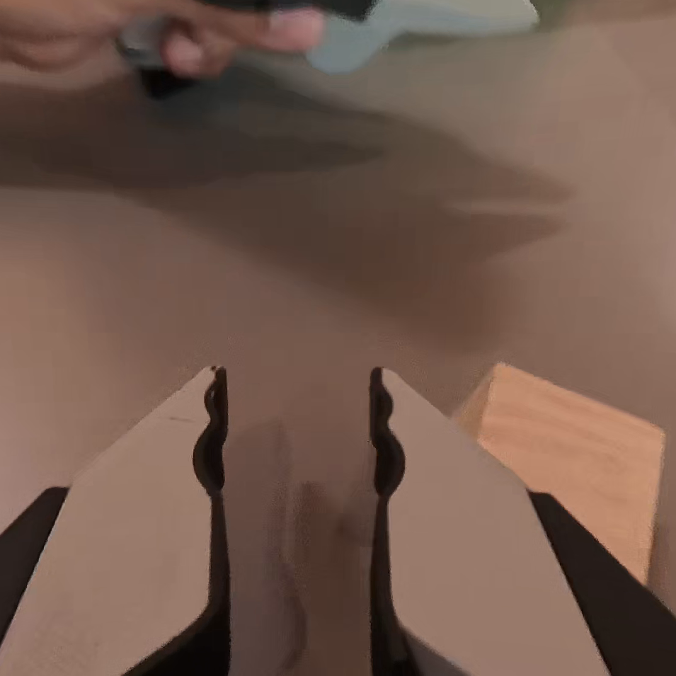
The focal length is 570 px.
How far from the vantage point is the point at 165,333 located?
0.211m

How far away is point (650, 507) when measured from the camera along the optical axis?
15.2 centimetres

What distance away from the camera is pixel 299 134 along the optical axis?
0.279 m

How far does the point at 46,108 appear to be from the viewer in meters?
0.261

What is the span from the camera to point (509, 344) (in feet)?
0.776

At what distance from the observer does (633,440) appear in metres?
0.162

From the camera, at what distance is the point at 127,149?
0.256m

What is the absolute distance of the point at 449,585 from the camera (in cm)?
7.3

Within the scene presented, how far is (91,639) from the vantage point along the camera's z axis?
0.203 ft
